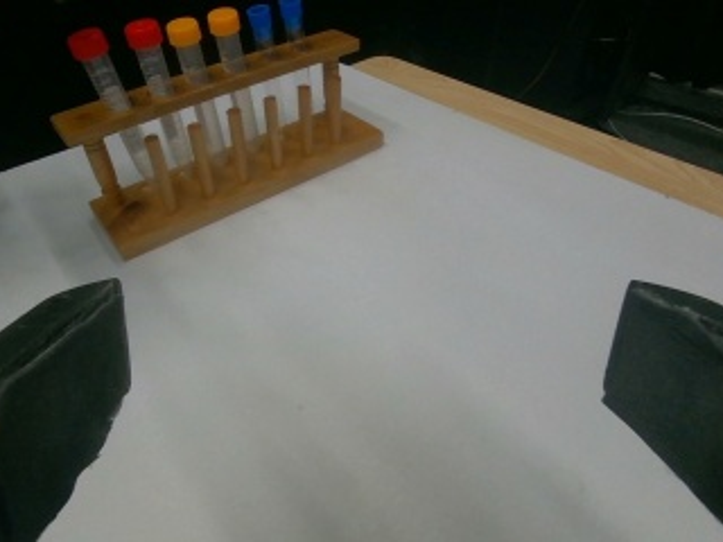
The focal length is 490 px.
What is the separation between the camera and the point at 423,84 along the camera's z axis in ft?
1.901

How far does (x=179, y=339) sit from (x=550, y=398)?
20.4 cm

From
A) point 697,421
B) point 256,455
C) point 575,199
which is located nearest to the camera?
point 697,421

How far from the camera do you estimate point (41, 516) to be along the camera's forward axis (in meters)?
0.060

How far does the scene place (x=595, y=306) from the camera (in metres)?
0.305

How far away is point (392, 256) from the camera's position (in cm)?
33.3

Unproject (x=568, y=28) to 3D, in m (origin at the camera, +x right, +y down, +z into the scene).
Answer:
(0.548, -0.649, 1.361)

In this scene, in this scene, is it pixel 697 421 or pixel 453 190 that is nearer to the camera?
pixel 697 421

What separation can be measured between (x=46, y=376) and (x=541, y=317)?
0.279 metres

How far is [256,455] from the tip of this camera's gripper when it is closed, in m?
0.150

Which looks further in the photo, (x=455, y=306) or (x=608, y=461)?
(x=455, y=306)

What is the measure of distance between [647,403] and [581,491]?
6.59 inches

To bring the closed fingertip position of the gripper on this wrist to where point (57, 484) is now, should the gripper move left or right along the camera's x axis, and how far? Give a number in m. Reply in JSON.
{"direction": "left", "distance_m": 0.040}

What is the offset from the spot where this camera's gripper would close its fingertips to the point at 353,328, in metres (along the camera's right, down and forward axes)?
(-0.003, 0.025, 0.175)

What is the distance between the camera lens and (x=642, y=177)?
44.0 cm

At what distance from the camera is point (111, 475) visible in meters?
0.219

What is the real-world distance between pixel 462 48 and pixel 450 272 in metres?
1.350

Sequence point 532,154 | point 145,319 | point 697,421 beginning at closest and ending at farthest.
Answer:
point 697,421 < point 145,319 < point 532,154

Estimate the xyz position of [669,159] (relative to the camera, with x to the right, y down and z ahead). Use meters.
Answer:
(0.271, -0.099, 0.459)

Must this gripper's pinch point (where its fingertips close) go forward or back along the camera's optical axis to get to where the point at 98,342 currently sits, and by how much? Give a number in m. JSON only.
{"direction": "back", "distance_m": 0.041}

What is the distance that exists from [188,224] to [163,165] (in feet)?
0.148

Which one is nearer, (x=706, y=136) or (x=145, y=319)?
(x=145, y=319)

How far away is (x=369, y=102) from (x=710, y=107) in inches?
71.38

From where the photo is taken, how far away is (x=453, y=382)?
26.3cm

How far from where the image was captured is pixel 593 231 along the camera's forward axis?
1.165 feet

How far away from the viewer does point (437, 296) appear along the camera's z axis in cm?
30.8

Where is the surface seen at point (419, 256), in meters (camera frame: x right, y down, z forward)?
(0.038, -0.010, 0.334)
